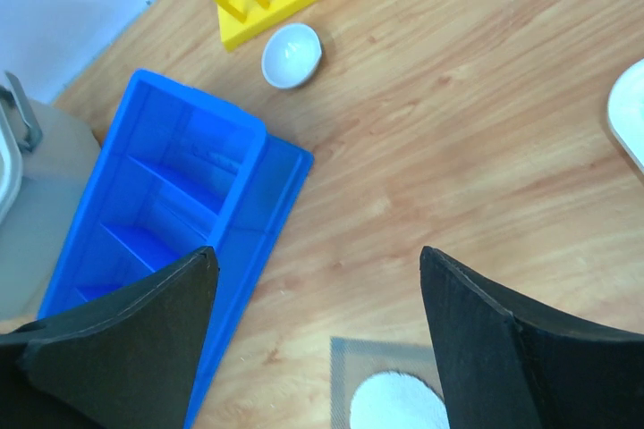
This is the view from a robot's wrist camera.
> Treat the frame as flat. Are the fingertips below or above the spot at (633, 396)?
The fingertips appear above the spot at (633, 396) in the frame.
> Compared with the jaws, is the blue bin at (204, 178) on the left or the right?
Left, judging by the image.
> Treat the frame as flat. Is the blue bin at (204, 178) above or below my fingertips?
In the frame, the blue bin at (204, 178) is above the fingertips.
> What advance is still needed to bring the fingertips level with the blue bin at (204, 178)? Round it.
Close to 22 centimetres.
